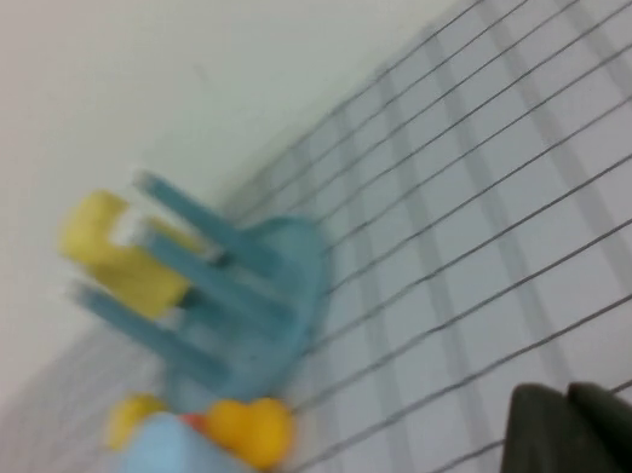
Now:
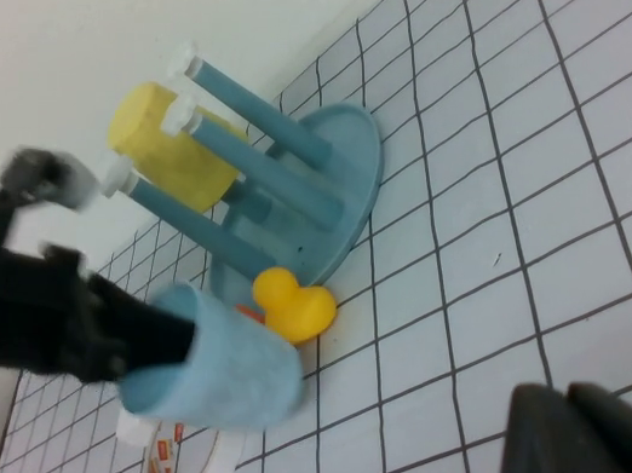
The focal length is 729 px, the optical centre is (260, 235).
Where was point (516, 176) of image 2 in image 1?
[450, 290]
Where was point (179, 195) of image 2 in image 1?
[130, 303]
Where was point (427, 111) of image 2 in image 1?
[369, 225]
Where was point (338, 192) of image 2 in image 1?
[285, 301]
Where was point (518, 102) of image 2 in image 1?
[450, 220]
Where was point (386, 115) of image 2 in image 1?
[330, 227]
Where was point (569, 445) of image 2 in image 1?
on the gripper
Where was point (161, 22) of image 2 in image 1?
[116, 134]
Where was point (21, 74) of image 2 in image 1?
out of view
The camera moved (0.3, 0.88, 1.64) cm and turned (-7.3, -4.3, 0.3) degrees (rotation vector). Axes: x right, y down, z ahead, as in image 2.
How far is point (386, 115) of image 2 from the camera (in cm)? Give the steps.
Match in image 1: (330, 227)
Lens distortion: small
Without the rotation = (330, 227) rotated by (7.3, 4.3, -0.3) degrees = (386, 132)
Shift in y = 132 - 115 = 17 px
Pixels from centre = 132 - 235 = -103 px
Depth = (focal length * move down - pixels from centre * move ahead) / shift = (729 * 0.88 - (-103) * 1.64) / 17 = (641.52 - (-168.92)) / 17 = 810.44 / 17 = 47.7 cm
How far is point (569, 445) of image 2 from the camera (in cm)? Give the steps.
Match in image 1: it moves with the camera, so can't triangulate
Depth by eye ≈ 9.3 cm
